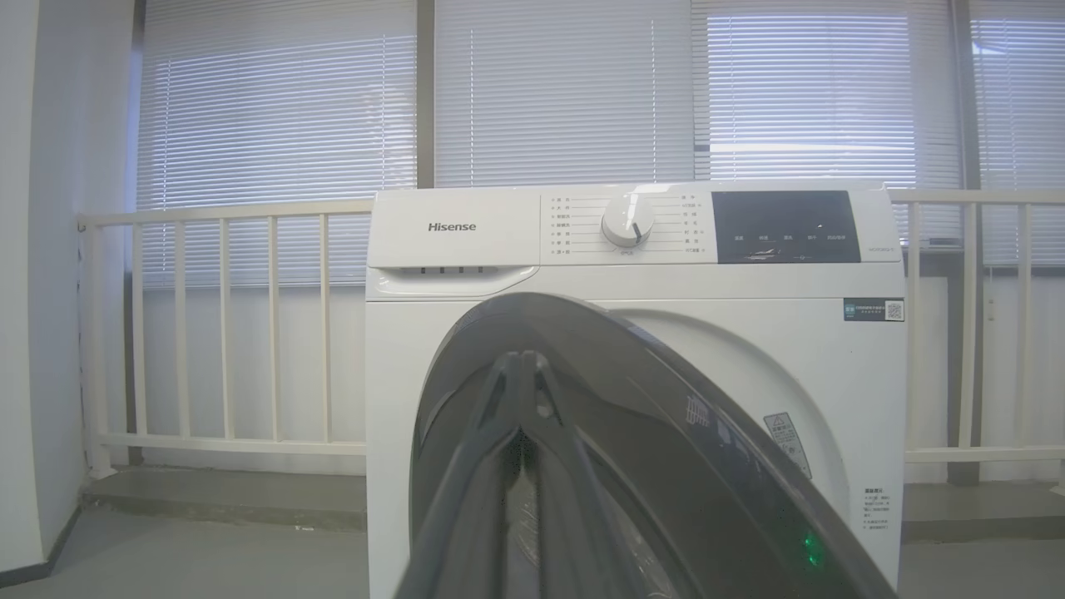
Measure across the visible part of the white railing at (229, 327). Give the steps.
Real size: about 69.5 cm
Opposite edges: (224, 207), (236, 451)
Size in pixels = sqrt((236 - 224)^2 + (451 - 207)^2) = 244 px
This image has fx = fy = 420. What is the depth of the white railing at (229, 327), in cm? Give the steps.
Distance = focal length * real size / size in pixels = 420 * 69.5 / 244 = 119.6 cm
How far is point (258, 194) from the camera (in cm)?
127.0
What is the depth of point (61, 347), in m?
1.064
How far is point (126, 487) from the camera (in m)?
1.165
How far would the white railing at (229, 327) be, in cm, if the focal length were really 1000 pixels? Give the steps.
Distance = focal length * real size / size in pixels = 1000 * 69.5 / 244 = 284.8 cm
